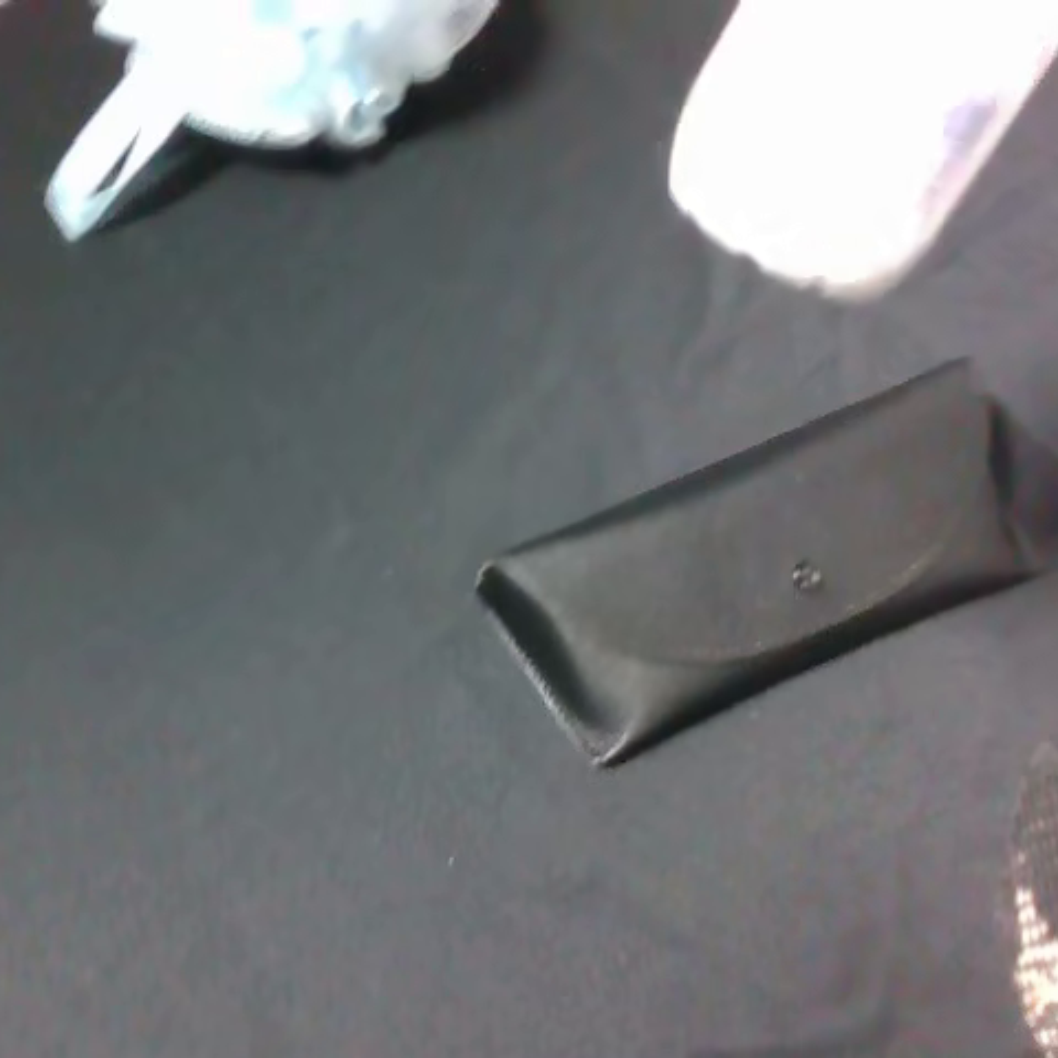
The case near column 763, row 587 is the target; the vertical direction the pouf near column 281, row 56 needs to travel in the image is down.
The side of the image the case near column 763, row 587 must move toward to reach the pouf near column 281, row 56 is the left.
